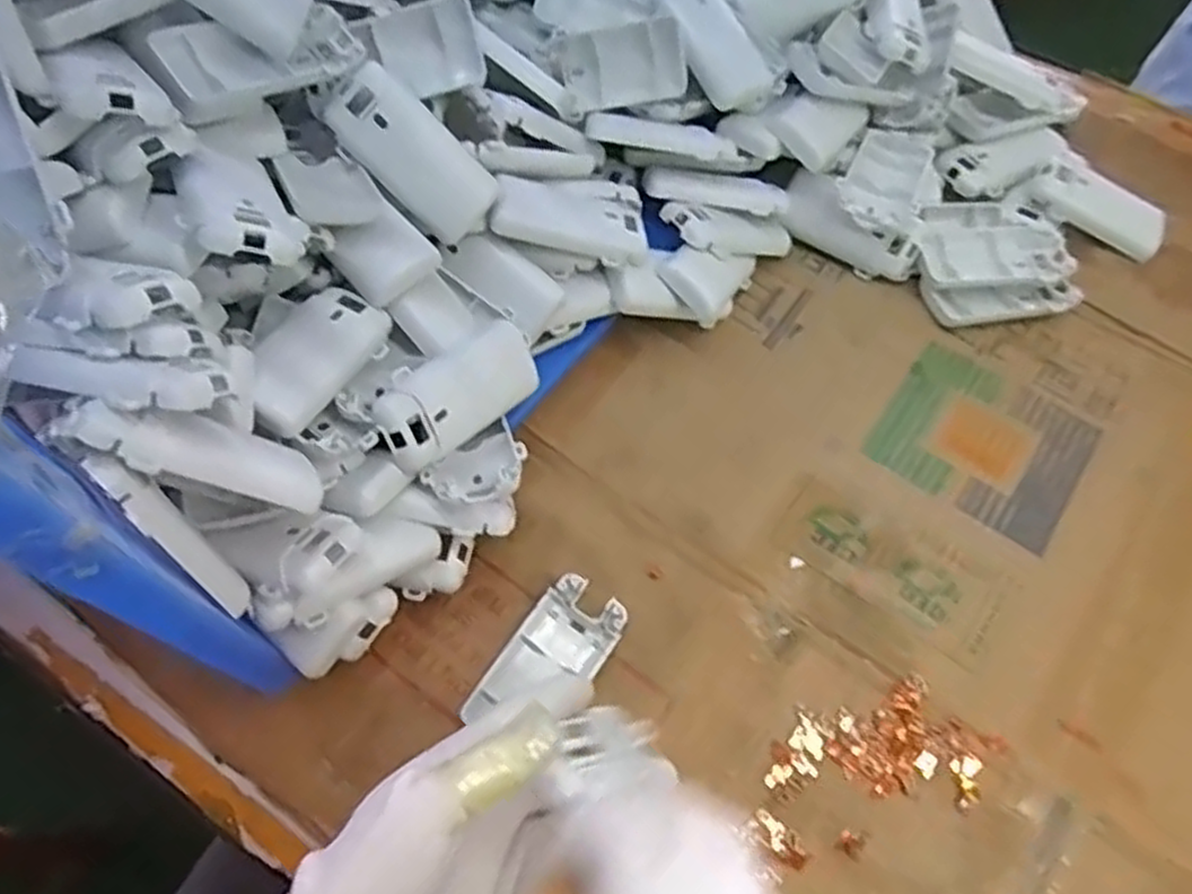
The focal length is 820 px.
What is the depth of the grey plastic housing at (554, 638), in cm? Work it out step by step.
Endpoints: (576, 573), (466, 723)
Actual size ≈ 9.8 cm
Apparent size = √((576 − 466)² + (723 − 573)²) = 186 px
Distance = focal length × actual size / apparent size = 820 × 9.8 / 186 = 43.2 cm
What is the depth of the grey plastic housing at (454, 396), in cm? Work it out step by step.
Endpoints: (383, 441), (531, 352)
Actual size ≈ 8.9 cm
Apparent size = √((531 − 383)² + (441 − 352)²) = 173 px
Distance = focal length × actual size / apparent size = 820 × 8.9 / 173 = 42.2 cm
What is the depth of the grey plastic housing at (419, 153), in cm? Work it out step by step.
Endpoints: (341, 81), (485, 226)
Actual size ≈ 10.9 cm
Apparent size = √((485 − 341)² + (226 − 81)²) = 204 px
Distance = focal length × actual size / apparent size = 820 × 10.9 / 204 = 43.8 cm
